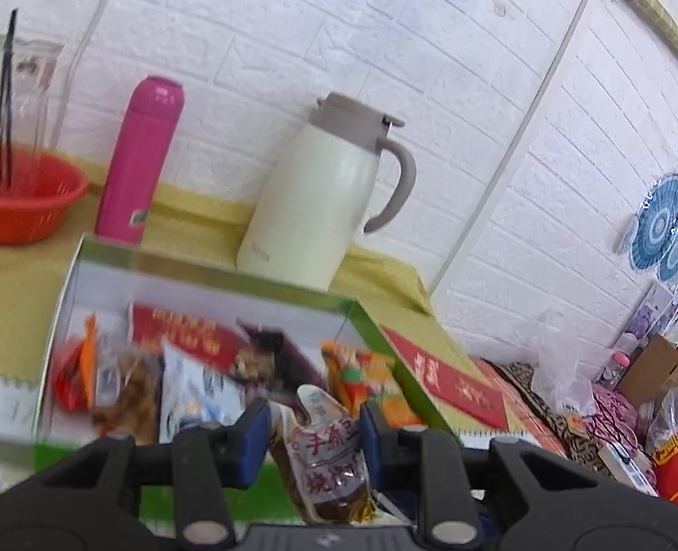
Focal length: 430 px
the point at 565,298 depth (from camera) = 37.8 in.
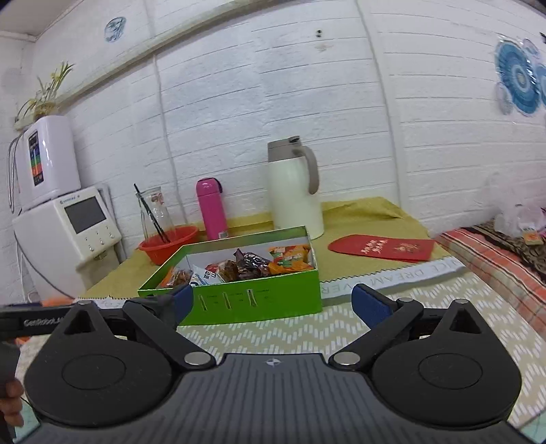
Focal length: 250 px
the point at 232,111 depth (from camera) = 27.0 in.
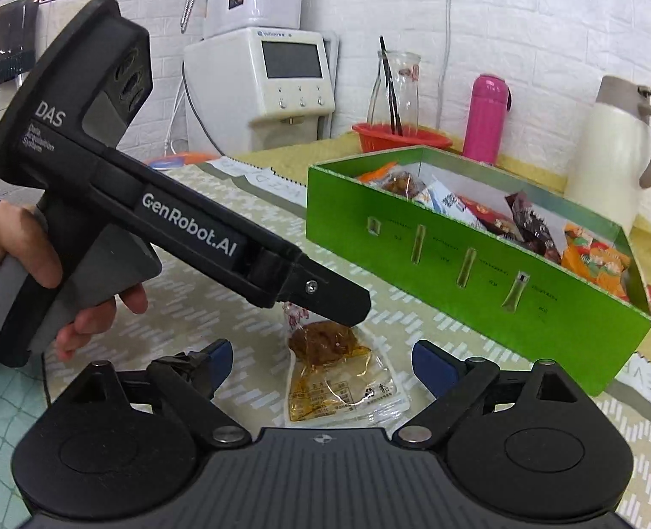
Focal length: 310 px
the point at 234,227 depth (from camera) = 3.9 in.
